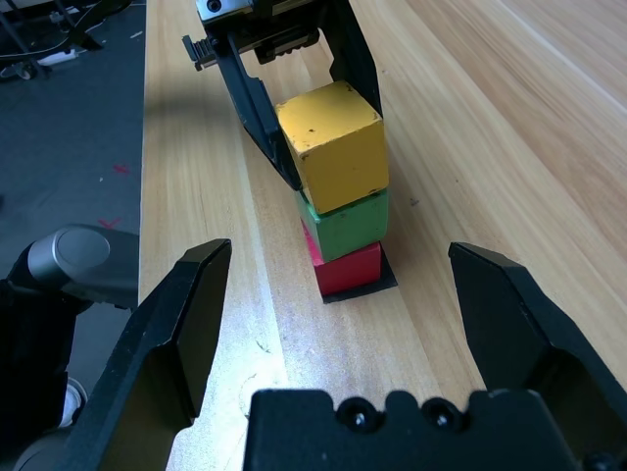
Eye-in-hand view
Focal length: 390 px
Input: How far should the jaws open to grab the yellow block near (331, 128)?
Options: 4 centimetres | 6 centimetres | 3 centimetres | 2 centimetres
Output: 4 centimetres
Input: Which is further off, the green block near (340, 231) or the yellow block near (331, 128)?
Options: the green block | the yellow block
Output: the green block
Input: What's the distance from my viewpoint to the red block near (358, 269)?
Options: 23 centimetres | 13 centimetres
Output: 23 centimetres
